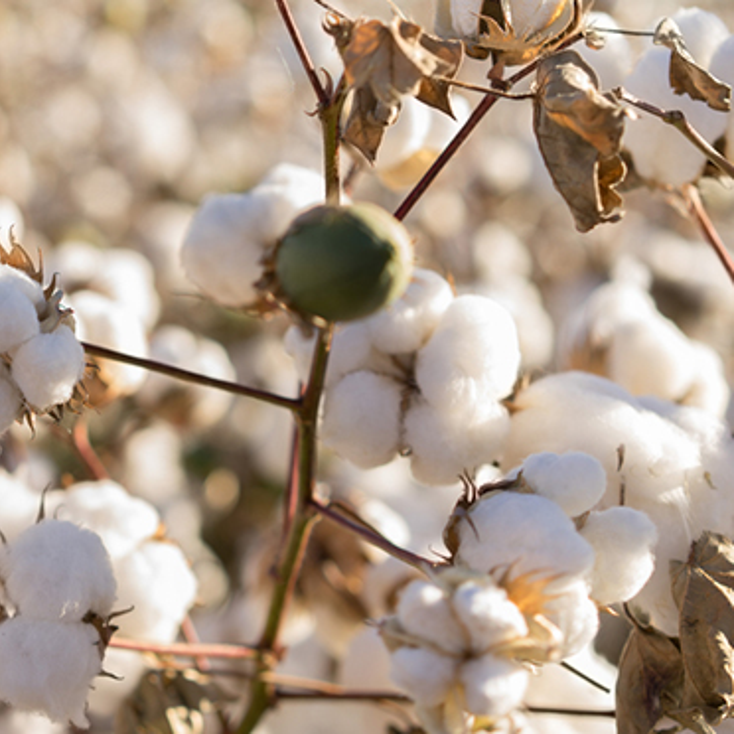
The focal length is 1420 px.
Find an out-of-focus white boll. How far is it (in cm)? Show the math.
Location: (243, 233)
Edge pixels: (196, 285), (302, 168)
Apparent size = √((302 − 196)² + (285 − 168)²) = 158 px
True size ≈ 5.2 cm
Depth = focal length × true size / apparent size = 1420 × 5.2 / 158 = 46.7 cm
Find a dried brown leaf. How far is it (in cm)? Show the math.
Location: (579, 139)
Edge pixels: (561, 52), (598, 223)
Apparent size = √((598 − 561)² + (223 − 52)²) = 175 px
True size ≈ 5.0 cm
Depth = focal length × true size / apparent size = 1420 × 5.0 / 175 = 40.6 cm
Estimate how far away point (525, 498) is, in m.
0.39
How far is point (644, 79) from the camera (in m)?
0.47
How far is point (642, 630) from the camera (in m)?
0.42
